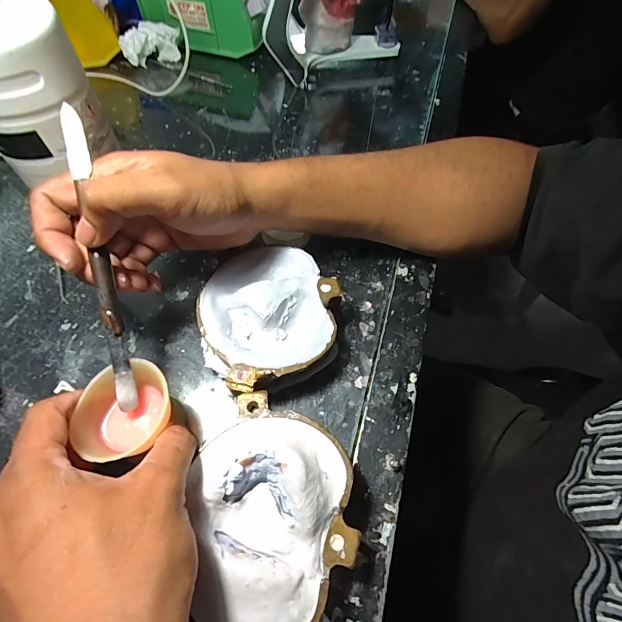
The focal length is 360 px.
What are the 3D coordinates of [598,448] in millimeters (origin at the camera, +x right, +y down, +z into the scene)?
(186, 89, 230)

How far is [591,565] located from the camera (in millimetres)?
209

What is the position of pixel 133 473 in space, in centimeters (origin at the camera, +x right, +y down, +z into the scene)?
(-7.9, 7.3, 15.9)

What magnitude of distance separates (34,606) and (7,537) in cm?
2.8

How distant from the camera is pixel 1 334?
27.0 centimetres

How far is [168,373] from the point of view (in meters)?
0.25

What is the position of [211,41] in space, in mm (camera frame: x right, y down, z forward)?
(-137, -371, 489)

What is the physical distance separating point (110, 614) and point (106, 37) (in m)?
0.59

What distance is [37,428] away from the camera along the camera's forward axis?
16.4 centimetres

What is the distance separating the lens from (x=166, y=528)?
14.1 cm

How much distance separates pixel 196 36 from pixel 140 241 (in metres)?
0.41

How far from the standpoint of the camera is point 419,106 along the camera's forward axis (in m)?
0.44

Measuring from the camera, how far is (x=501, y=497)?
32.2cm

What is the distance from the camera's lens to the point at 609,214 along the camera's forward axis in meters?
0.23

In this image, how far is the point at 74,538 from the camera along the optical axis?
0.421ft

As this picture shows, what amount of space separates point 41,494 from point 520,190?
0.34m

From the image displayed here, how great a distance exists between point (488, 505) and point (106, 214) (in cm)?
39.4

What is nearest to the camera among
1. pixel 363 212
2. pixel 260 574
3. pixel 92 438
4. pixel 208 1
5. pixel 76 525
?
pixel 76 525

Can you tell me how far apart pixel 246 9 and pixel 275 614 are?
59.9 cm

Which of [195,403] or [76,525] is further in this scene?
[195,403]

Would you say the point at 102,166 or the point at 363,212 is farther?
the point at 363,212

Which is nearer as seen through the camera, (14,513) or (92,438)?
(14,513)

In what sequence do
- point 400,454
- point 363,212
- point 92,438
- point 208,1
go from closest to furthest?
point 92,438
point 400,454
point 363,212
point 208,1
